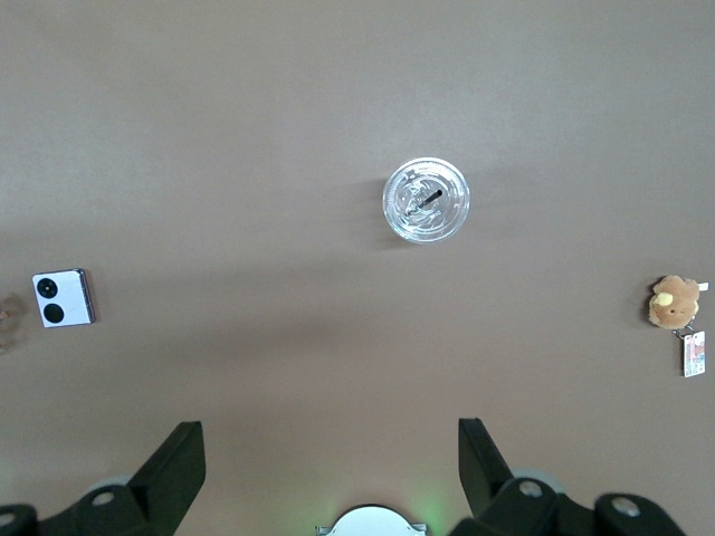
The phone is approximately 8.0 cm in width.
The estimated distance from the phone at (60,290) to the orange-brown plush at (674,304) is 90.2 cm.
